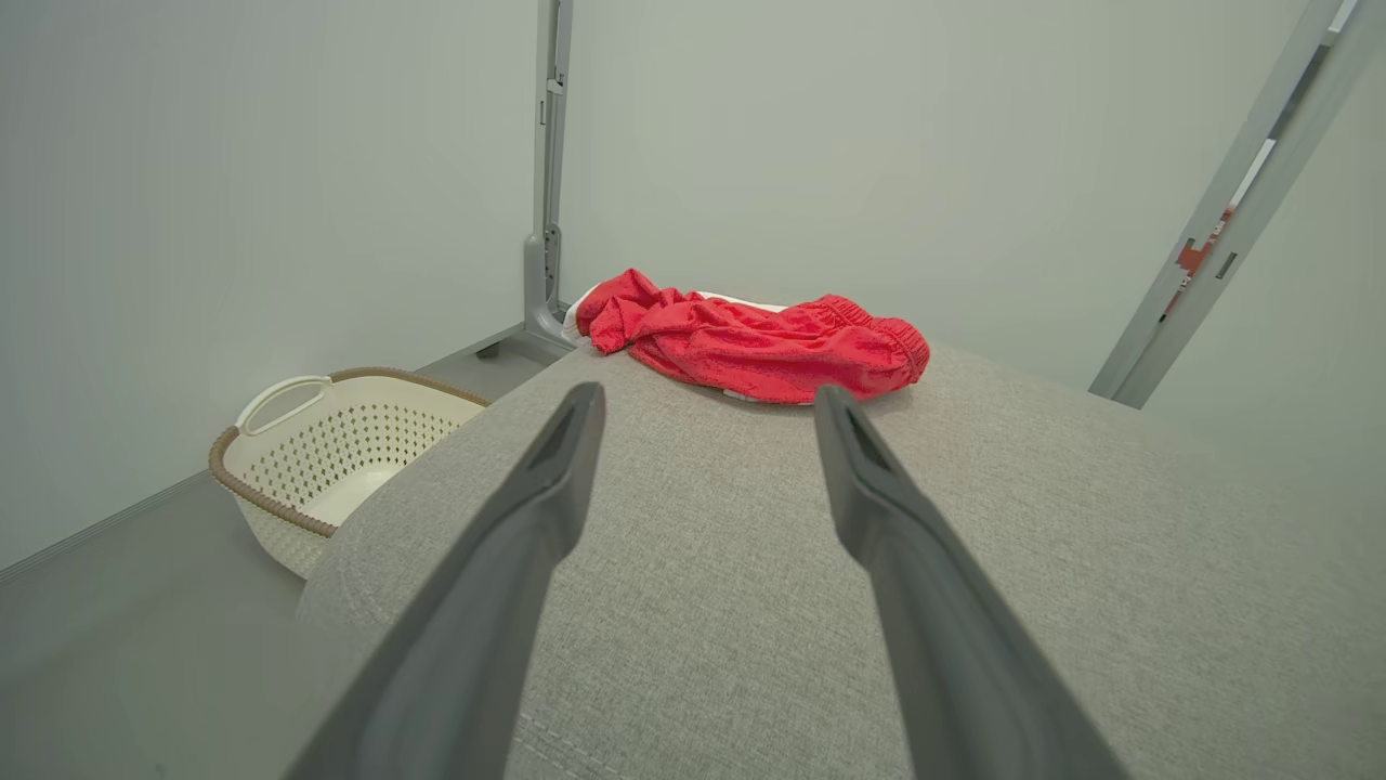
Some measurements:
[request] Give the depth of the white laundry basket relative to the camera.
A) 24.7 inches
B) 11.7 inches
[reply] A
